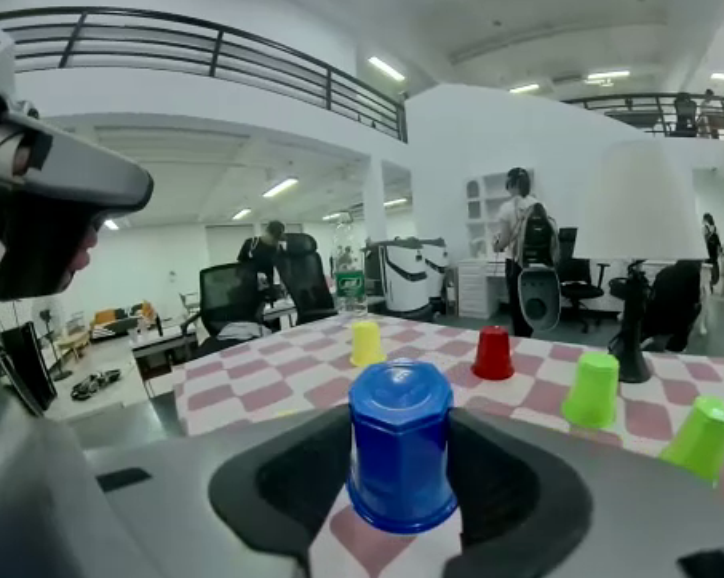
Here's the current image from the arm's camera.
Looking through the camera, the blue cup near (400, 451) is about seven centimetres away.
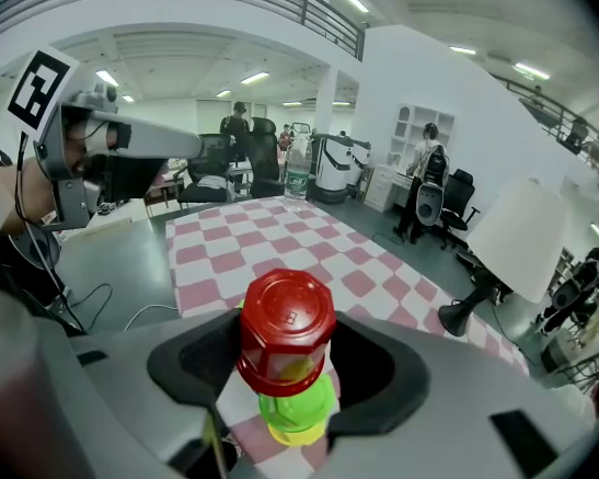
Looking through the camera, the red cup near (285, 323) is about seven centimetres away.
